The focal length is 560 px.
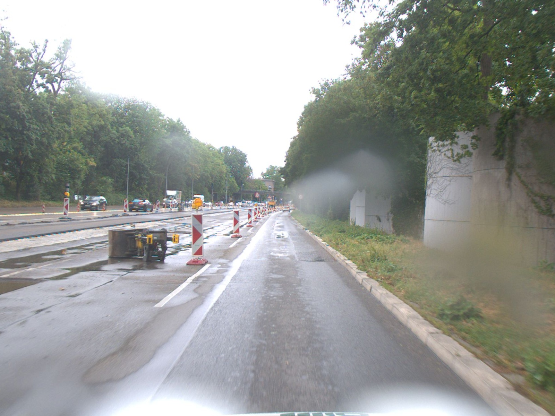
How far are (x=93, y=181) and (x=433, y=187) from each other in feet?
209

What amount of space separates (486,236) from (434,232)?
4.82 m

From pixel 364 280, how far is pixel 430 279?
1526 mm

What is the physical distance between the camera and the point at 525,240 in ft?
47.8

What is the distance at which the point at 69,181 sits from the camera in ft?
208

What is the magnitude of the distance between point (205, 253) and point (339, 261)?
169 inches

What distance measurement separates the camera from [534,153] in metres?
14.5

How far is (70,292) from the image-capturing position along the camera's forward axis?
956cm

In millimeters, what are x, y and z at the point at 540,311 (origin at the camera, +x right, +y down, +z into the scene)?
(3478, 1297, 7294)

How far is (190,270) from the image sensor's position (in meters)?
13.0

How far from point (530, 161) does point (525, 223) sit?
1571mm

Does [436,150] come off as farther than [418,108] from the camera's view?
Yes

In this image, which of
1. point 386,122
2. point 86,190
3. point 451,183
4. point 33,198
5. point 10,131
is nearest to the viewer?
point 451,183

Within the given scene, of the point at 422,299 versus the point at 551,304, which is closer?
the point at 551,304

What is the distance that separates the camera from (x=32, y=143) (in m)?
48.6

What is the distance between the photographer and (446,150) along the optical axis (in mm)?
20039

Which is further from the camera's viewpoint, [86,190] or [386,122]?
[86,190]

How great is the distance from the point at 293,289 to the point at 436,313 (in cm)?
340

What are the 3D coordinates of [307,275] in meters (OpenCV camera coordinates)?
(0.67, 1.45, 12.63)

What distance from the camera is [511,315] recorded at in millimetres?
7224

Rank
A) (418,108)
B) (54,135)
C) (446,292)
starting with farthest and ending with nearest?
(54,135) → (418,108) → (446,292)

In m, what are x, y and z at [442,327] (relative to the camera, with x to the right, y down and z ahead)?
(1.98, 1.36, 6.67)

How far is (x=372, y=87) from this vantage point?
35.6 meters
